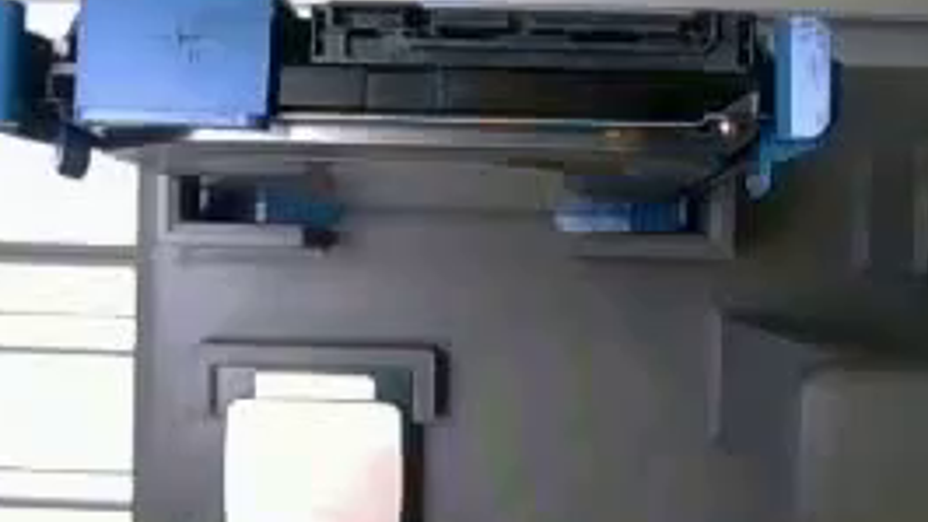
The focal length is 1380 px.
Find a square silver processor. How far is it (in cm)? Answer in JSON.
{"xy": [313, 464], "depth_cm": 32.5}
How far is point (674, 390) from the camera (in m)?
0.336
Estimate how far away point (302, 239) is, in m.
0.303
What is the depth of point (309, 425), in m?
0.325
